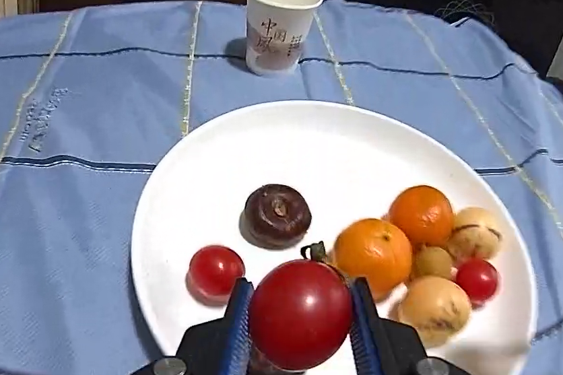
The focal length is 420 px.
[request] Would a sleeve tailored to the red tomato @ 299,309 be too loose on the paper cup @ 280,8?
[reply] no
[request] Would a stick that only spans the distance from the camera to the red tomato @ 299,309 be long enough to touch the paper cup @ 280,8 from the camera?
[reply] no
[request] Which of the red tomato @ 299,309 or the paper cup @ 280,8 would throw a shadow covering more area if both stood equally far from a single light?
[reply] the paper cup
